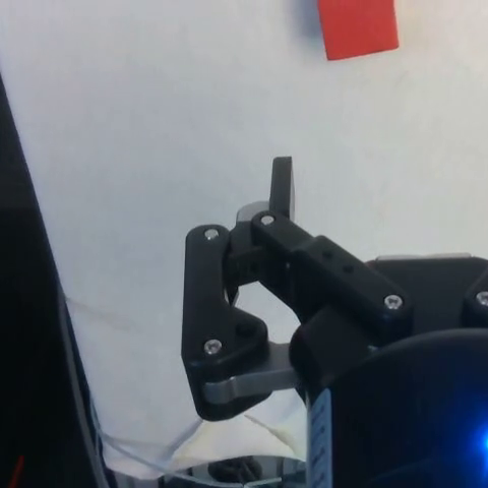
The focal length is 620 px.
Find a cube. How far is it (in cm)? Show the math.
Location: (356, 25)
Edges: (322, 30), (395, 20)
Span in pixels = √((395 - 322)² + (30 - 20)²) = 74 px
Physical span ≈ 4.8 cm
Depth = focal length × physical span / span in pixels = 620 × 4.8 / 74 = 40.2 cm
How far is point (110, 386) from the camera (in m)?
0.72
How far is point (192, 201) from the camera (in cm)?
55.9
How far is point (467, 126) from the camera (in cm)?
51.3
